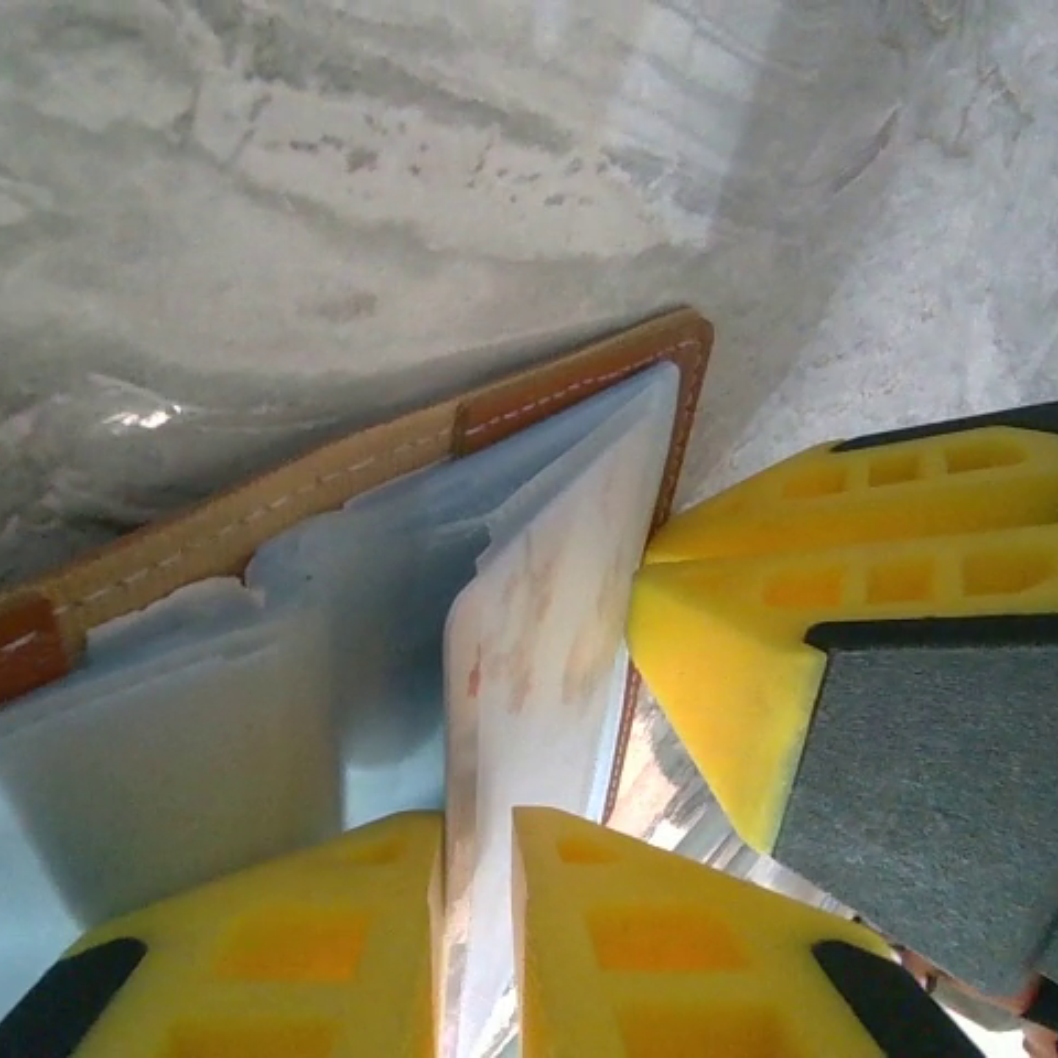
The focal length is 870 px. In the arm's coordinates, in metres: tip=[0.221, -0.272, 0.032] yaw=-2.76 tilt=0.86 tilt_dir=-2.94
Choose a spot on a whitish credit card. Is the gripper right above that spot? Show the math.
Whitish credit card: pixel (556, 598)
Where the gripper would land: (416, 808)
Offset right in the image ≈ 0.025 m
Offset up in the image ≈ 0.016 m
Image right, in the arm's axes = (cos(yaw), sin(yaw)) = (cos(-2.76), sin(-2.76)) = (-0.928, -0.372)
Image up, in the arm's axes = (-sin(yaw), cos(yaw)) = (0.372, -0.928)
Move = offset right * image right + offset up * image up = 0.025 * (-0.928, -0.372) + 0.016 * (0.372, -0.928) = (-0.017, -0.024) m
Target = tip + move = (0.221, -0.272) + (-0.017, -0.024) = (0.204, -0.296) m
Length of the move = sqrt((-0.017)^2 + (-0.024)^2) = 0.029 m
Lined up (within 0.02 m)? 0.029 >= 0.02, so no
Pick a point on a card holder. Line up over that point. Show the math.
Card holder: pixel (305, 497)
Where the gripper would land: (416, 808)
Offset right in the image ≈ -0.004 m
Offset up in the image ≈ 0.040 m
Image right, in the arm's axes = (cos(yaw), sin(yaw)) = (cos(-2.76), sin(-2.76)) = (-0.928, -0.372)
Image up, in the arm's axes = (-sin(yaw), cos(yaw)) = (0.372, -0.928)
Move = offset right * image right + offset up * image up = -0.004 * (-0.928, -0.372) + 0.040 * (0.372, -0.928) = (0.019, -0.036) m
Target = tip + move = (0.221, -0.272) + (0.019, -0.036) = (0.240, -0.308) m
Length of the move = sqrt(0.019^2 + (-0.036)^2) = 0.041 m
Lined up to begin with (within 0.02 m)? 0.041 >= 0.02, so no
